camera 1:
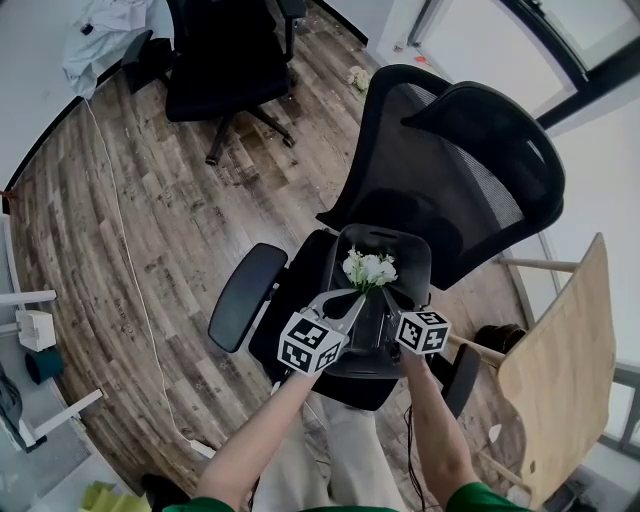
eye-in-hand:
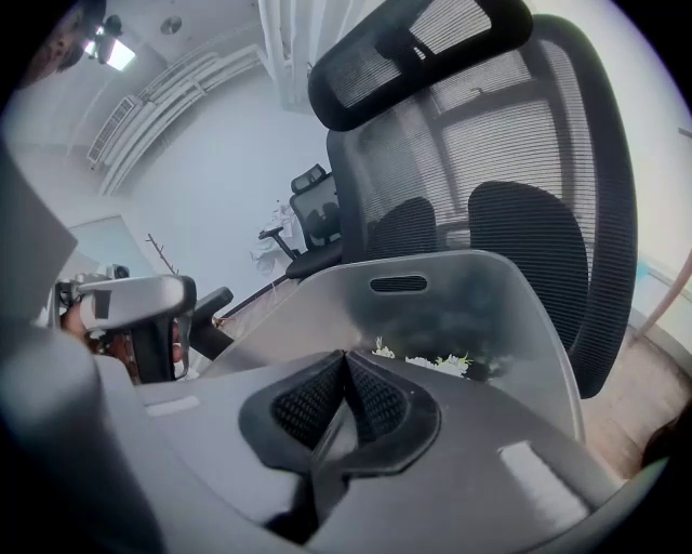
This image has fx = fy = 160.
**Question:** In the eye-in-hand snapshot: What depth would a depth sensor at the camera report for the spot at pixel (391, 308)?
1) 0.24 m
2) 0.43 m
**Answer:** 1) 0.24 m

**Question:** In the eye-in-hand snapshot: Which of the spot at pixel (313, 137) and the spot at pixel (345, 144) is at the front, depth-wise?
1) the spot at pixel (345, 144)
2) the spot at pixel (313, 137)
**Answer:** 1) the spot at pixel (345, 144)

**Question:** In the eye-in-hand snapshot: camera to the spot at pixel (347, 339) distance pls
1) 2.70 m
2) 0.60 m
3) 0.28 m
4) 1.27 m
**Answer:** 3) 0.28 m

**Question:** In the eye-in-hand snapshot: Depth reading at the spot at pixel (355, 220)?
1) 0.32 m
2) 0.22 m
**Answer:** 1) 0.32 m

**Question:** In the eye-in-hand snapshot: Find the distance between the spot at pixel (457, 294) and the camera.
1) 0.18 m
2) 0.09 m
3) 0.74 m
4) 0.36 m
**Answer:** 1) 0.18 m

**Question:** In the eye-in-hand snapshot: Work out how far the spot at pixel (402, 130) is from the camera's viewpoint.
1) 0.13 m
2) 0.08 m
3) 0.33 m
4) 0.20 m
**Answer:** 4) 0.20 m

